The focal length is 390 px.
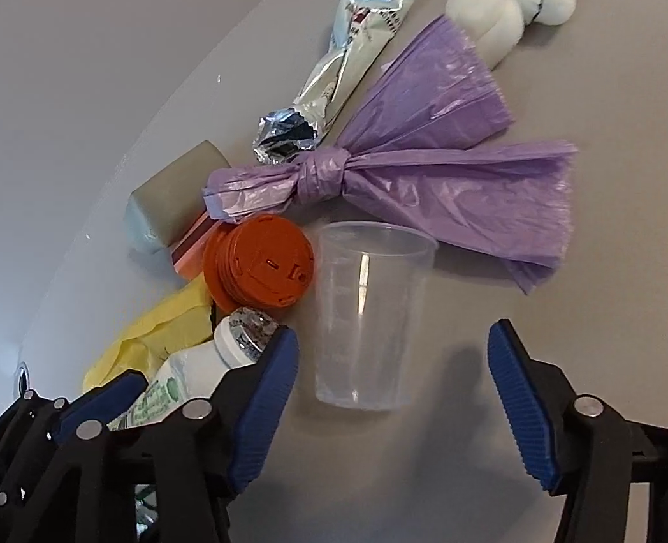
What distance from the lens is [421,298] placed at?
13.9 cm

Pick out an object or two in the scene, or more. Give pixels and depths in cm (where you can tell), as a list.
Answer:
- knotted purple bag [410,173]: 15.0 cm
- white rolled sock [503,11]: 14.1 cm
- orange lid [261,263]: 14.4 cm
- clear plastic cup [369,314]
- foil tube [350,52]: 18.4 cm

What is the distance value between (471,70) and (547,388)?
0.421ft

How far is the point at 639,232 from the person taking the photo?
10.9 centimetres

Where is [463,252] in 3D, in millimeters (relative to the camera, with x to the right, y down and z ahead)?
(48, -7, 142)

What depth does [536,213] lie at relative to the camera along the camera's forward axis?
0.13 meters

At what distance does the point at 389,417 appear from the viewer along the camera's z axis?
0.14 meters

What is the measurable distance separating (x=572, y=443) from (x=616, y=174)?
0.361 ft

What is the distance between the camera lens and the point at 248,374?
9.4 cm

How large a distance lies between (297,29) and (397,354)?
0.25 m

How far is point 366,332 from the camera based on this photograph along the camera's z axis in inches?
4.93

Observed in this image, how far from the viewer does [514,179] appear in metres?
0.14

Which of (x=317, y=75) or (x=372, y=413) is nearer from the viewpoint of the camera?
(x=372, y=413)

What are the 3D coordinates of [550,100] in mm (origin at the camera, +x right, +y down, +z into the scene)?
(94, -75, 141)

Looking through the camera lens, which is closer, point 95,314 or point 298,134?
point 298,134

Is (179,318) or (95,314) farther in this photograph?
(95,314)

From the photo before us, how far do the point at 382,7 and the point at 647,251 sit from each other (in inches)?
7.57

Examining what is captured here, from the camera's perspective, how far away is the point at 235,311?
0.477ft
